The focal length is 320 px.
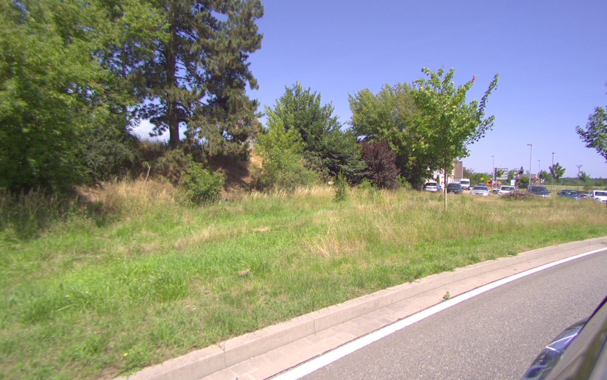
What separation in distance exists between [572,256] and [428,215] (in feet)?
10.7

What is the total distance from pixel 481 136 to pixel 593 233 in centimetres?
432

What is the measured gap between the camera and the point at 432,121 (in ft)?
44.0

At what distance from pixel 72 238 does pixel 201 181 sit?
16.2 ft

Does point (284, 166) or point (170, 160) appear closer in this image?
point (170, 160)

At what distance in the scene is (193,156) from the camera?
44.1 ft

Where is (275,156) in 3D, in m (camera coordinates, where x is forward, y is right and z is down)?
(18.78, -1.63, -1.88)

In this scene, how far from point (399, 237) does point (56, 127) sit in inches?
372

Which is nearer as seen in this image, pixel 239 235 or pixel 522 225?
pixel 239 235

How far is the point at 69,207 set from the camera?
891cm

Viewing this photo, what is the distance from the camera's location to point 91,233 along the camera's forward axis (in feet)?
25.9

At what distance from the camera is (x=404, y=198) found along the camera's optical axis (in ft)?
70.3

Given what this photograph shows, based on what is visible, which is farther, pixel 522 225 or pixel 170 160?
pixel 170 160

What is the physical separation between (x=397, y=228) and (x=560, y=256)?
11.8 feet

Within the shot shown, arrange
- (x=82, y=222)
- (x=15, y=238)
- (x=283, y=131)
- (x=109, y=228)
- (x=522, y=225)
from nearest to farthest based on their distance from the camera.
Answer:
(x=15, y=238) < (x=82, y=222) < (x=109, y=228) < (x=522, y=225) < (x=283, y=131)

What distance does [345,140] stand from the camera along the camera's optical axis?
24.1m

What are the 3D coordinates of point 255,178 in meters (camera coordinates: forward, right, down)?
(17.65, -2.66, -0.64)

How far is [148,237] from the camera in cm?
753

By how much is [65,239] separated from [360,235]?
6673 millimetres

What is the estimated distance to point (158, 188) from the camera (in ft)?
38.7

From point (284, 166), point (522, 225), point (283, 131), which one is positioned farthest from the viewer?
point (283, 131)

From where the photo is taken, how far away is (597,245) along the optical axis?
29.2ft

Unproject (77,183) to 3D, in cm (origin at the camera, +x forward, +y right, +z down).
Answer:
(871, -620, -17)
